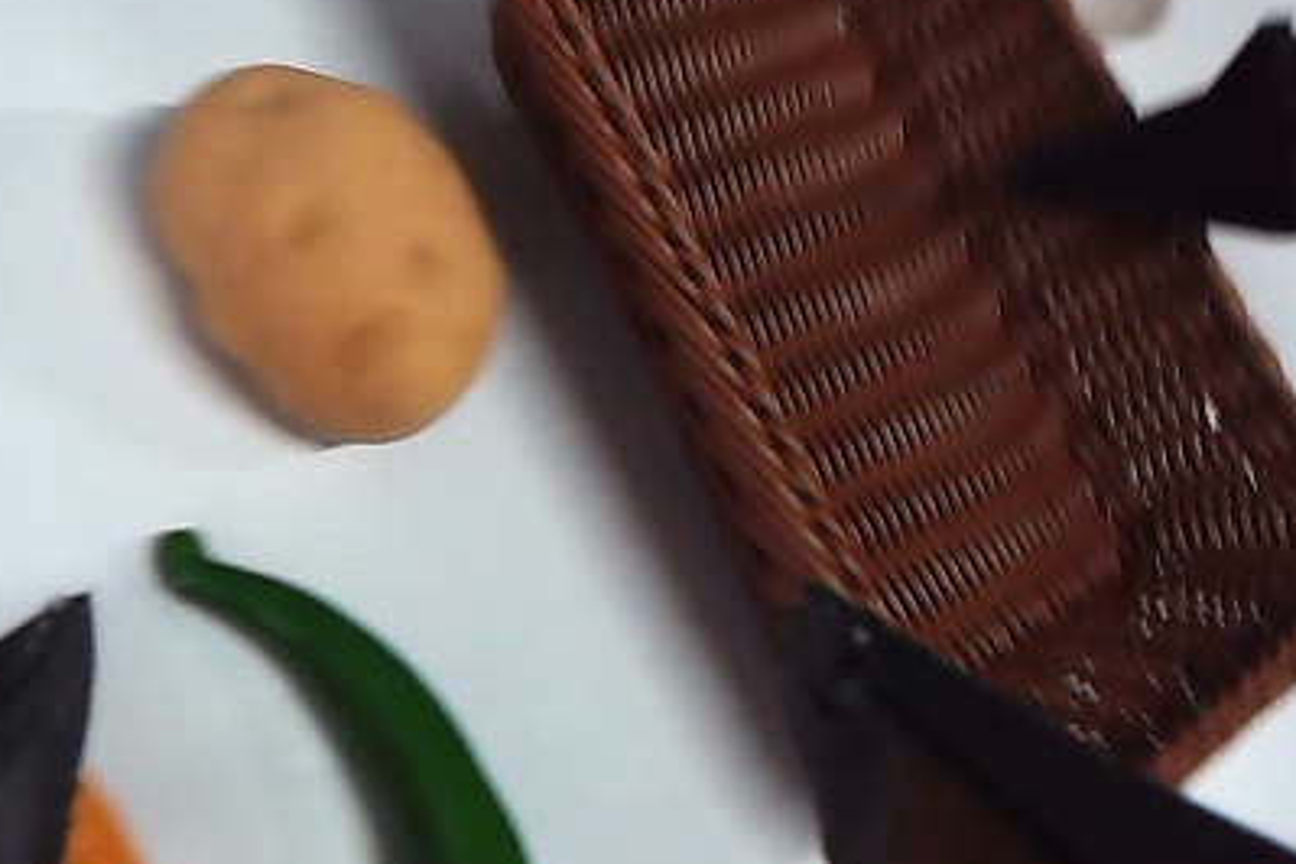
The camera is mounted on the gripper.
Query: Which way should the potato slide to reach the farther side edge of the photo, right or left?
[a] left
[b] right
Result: [b] right
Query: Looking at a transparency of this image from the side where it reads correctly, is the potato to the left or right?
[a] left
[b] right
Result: [a] left
